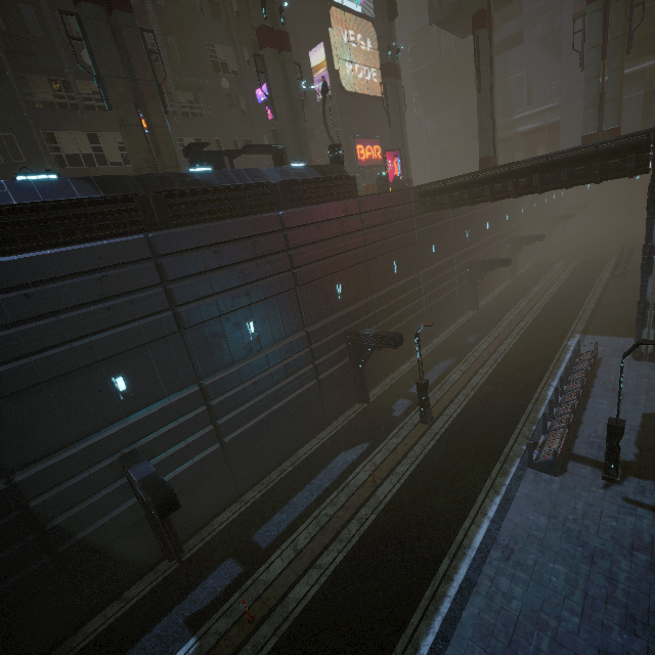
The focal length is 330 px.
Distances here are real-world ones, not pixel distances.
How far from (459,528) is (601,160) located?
19298 millimetres

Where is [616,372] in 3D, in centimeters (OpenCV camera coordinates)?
(1621, 250, 1836)

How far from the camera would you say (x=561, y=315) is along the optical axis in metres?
26.9

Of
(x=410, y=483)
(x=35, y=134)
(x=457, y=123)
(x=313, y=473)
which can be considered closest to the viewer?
(x=410, y=483)

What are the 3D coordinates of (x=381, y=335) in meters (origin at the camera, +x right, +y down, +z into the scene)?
(2.83, 0.40, 17.25)

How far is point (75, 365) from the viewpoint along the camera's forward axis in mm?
10266

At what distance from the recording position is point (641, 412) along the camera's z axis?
1511 centimetres

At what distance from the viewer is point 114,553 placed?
1166 cm

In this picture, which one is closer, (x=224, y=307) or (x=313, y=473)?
(x=224, y=307)

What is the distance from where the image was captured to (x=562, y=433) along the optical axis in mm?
13352

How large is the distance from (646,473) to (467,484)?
6379 millimetres

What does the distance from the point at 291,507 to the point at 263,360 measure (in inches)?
253

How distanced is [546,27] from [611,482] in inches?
1866

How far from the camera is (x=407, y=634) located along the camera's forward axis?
910 centimetres

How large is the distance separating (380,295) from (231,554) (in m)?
15.7

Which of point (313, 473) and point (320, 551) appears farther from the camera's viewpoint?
point (313, 473)

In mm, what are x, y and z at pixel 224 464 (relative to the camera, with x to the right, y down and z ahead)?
(-4561, 6059, 14523)

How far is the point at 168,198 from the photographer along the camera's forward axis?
1249 cm

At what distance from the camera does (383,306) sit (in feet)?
72.0

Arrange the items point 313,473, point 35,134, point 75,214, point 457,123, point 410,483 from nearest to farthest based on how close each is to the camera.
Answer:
point 75,214
point 410,483
point 313,473
point 35,134
point 457,123

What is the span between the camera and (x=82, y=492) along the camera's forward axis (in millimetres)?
10672

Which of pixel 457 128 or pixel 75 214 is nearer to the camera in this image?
pixel 75 214

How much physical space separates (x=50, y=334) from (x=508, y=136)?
49738 millimetres
